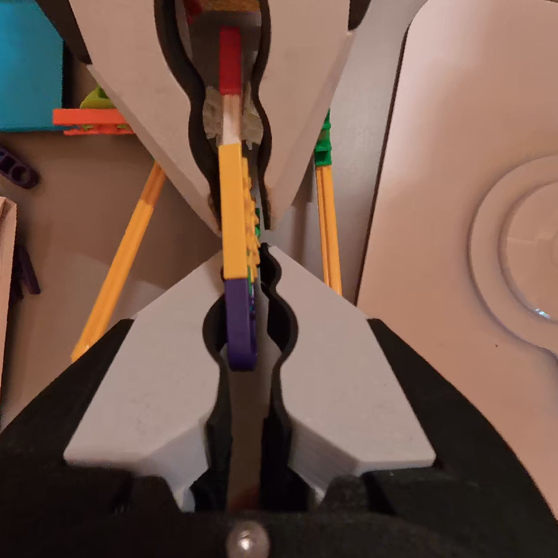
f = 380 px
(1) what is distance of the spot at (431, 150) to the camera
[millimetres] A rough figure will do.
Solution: The distance from the camera to the spot at (431, 150) is 176 millimeters.
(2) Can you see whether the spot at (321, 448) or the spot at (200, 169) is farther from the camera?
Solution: Between the spot at (321, 448) and the spot at (200, 169), the one lying at greater depth is the spot at (200, 169).
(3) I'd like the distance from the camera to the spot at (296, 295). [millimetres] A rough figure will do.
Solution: In this image, the depth of the spot at (296, 295) is roughly 103 millimeters.
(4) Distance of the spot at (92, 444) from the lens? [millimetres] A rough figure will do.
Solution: The z-distance from the camera to the spot at (92, 444) is 63 millimeters.
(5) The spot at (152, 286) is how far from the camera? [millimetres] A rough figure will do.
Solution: The depth of the spot at (152, 286) is 163 millimeters.
